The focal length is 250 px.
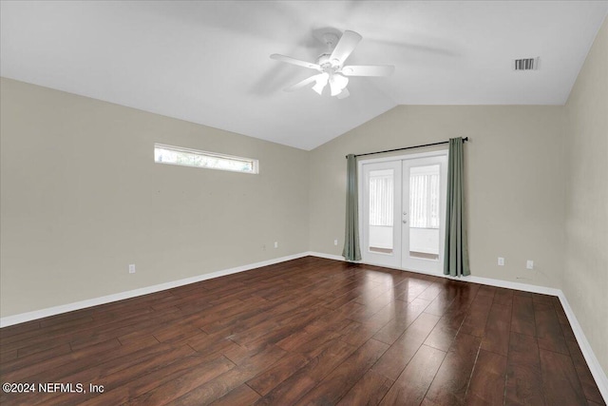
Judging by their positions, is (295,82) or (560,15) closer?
(560,15)

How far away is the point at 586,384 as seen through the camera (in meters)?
1.79

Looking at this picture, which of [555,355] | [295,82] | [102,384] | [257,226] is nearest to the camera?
[102,384]

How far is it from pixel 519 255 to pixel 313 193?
13.1 feet

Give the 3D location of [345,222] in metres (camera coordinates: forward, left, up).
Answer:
(5.63, -0.93, -0.43)

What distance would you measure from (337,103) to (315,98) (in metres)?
0.47

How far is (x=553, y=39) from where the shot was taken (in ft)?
7.25

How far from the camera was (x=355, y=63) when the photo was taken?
323 cm

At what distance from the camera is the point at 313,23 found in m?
2.47

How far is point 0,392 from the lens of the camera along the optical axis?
171cm

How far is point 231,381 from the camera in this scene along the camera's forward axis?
1.81 meters

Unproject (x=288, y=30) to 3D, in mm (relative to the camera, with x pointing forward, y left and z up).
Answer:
(2564, 160, 1757)

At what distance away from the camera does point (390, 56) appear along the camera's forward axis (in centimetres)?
298

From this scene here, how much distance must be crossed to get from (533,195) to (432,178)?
137cm

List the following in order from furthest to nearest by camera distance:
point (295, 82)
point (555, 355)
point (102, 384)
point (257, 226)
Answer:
point (257, 226) → point (295, 82) → point (555, 355) → point (102, 384)

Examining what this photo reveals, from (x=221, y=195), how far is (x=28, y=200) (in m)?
2.34

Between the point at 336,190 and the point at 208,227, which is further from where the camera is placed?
the point at 336,190

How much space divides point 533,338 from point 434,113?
3.50m

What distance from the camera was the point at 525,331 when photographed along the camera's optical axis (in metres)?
2.52

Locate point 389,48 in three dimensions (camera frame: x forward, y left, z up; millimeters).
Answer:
(2814, -964, 1726)

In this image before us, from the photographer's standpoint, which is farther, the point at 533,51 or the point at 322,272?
the point at 322,272

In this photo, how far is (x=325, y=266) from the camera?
5129mm

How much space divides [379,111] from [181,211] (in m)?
4.07
